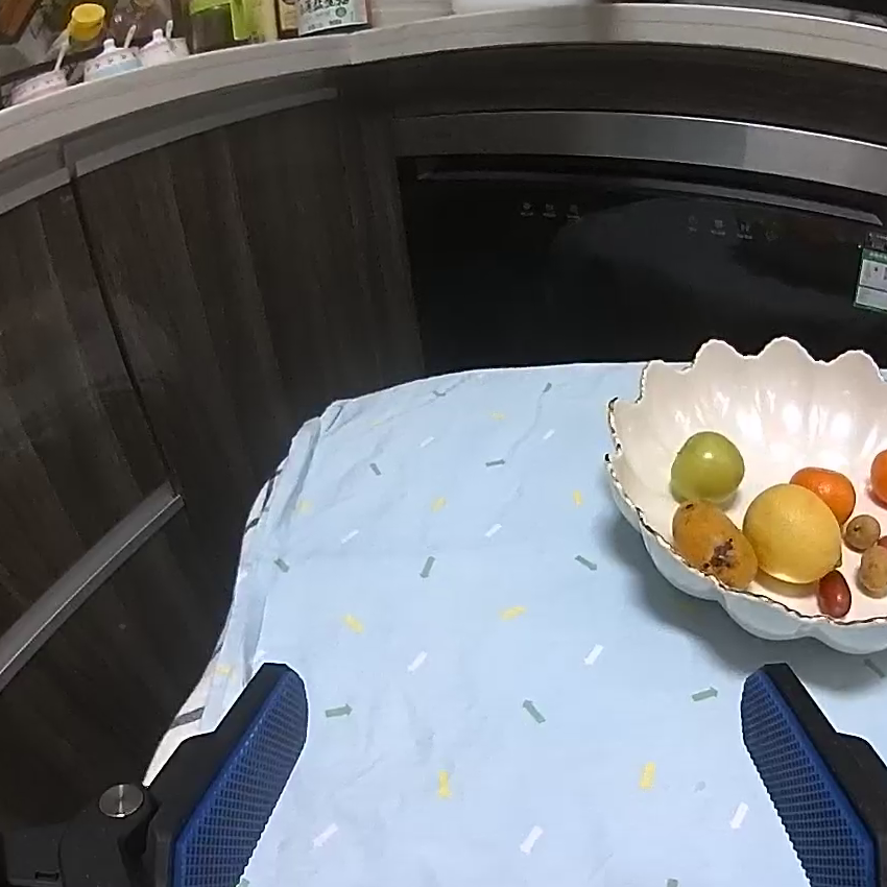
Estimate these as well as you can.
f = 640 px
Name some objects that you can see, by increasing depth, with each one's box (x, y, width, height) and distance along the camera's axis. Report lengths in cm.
yellow lemon: [743, 483, 99, 101], 33.2 cm
brown spotted yellow fruit: [672, 501, 86, 89], 33.4 cm
small brown longan: [843, 514, 40, 40], 36.5 cm
orange tangerine: [790, 466, 66, 62], 37.0 cm
green round fruit: [670, 431, 75, 71], 39.3 cm

